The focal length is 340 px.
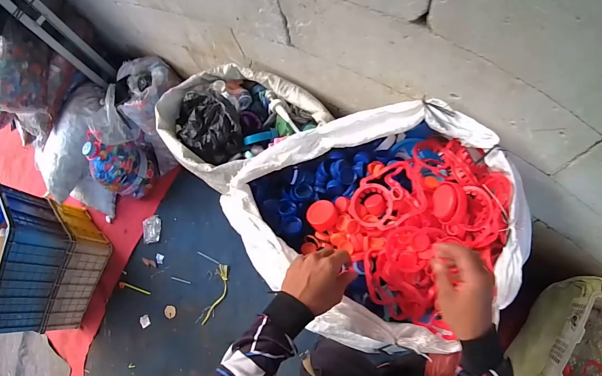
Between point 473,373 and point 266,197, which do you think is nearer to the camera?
point 473,373

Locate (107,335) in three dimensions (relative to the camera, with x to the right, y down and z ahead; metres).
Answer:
(-1.143, 0.780, 1.558)

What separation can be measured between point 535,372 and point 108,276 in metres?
1.979

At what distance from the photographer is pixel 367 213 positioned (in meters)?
0.594

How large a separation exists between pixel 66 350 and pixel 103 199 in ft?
3.383

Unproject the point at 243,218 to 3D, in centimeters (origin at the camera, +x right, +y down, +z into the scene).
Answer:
(-10.2, 5.2, 59.2)

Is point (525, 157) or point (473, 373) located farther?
point (525, 157)

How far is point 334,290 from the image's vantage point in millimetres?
430

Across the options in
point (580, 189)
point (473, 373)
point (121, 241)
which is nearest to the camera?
point (473, 373)

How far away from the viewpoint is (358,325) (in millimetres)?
467

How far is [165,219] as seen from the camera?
1.581 meters

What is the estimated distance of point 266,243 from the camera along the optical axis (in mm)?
564

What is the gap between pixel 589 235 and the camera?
1.886ft

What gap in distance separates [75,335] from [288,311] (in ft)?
6.381

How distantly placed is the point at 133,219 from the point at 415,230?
1520 mm

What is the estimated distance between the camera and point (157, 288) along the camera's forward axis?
1.516 meters

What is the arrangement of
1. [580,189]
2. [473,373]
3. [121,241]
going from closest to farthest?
1. [473,373]
2. [580,189]
3. [121,241]

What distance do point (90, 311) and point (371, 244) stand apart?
1.807 metres

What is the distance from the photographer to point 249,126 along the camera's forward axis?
33.32 inches

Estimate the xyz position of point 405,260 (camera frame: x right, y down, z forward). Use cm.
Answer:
(17.1, 11.9, 52.5)

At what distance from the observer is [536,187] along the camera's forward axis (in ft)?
1.964

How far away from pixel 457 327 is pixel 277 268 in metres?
0.309
